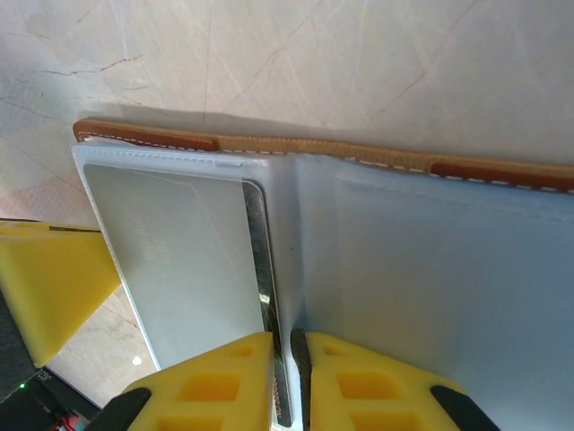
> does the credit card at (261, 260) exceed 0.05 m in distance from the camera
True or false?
True
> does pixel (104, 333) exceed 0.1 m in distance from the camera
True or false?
True
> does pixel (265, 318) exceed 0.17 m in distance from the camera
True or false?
False
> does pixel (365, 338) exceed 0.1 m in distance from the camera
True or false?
False
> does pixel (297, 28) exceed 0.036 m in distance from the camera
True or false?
True
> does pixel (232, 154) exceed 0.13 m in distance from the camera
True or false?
False
